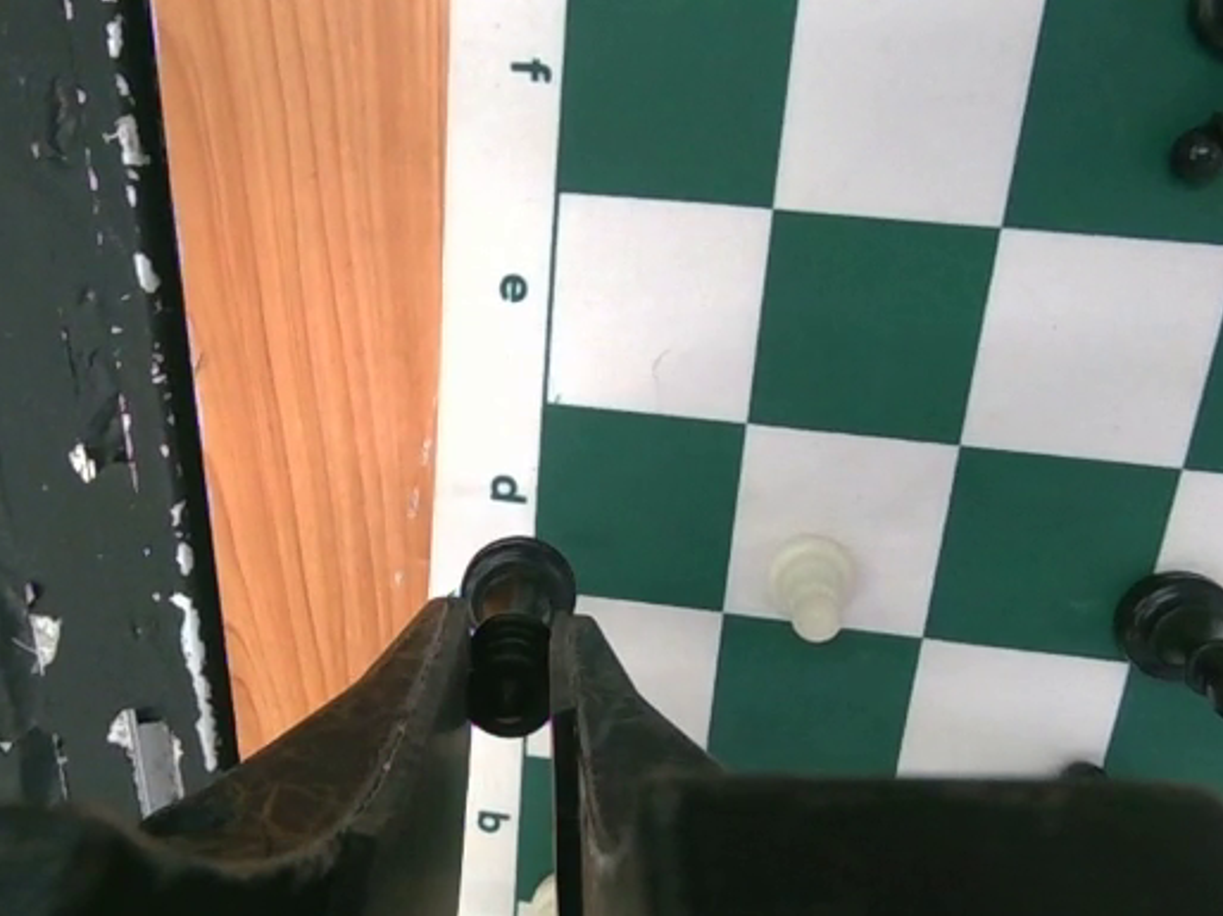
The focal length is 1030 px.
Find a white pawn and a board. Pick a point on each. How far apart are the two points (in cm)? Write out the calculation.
White pawn: at (810, 569), depth ≈ 18.4 cm
Board: at (860, 308), depth ≈ 17.4 cm
Difference across the image ≈ 4.6 cm
Depth difference = 18.4 − 17.4 = 1.0 cm
Straight-line distance = √(difference across the image² + depth difference²) = √(4.6² + 1.0²) = 4.7 cm
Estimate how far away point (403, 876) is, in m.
0.081
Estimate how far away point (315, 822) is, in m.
0.074
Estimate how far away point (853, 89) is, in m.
0.163
